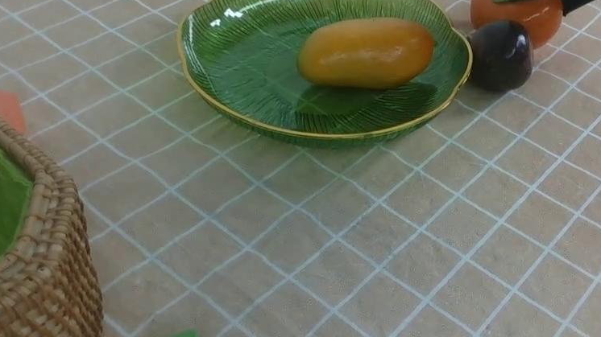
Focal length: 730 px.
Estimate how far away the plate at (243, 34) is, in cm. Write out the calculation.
Physical span ≈ 24.6 cm
Opposite edges: (183, 69), (470, 47)
Span in pixels = √((470 − 183)² + (69 − 47)²) = 288 px
Distance = focal length × physical span / span in pixels = 730 × 24.6 / 288 = 62.4 cm
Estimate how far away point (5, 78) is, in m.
0.613
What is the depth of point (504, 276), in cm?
51.5
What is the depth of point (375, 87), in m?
0.616
